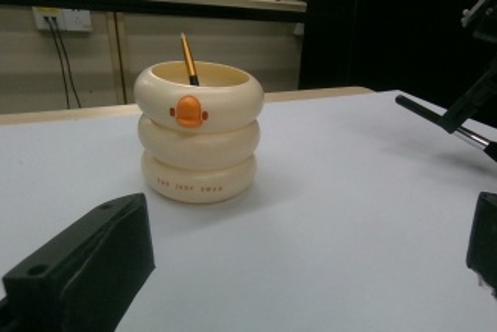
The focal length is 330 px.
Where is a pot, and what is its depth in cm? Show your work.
Position in the image: (199, 133)
Edge pixels: (139, 131), (259, 131)
Apparent span = 259 - 139 = 120 px
Actual span ≈ 9.6 cm
Depth = focal length * actual span / apparent span = 330 * 9.6 / 120 = 26.4 cm
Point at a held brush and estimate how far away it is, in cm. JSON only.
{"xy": [485, 143], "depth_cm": 37.9}
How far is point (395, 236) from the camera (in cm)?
27.7
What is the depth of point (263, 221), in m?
0.272
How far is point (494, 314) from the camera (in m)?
0.219
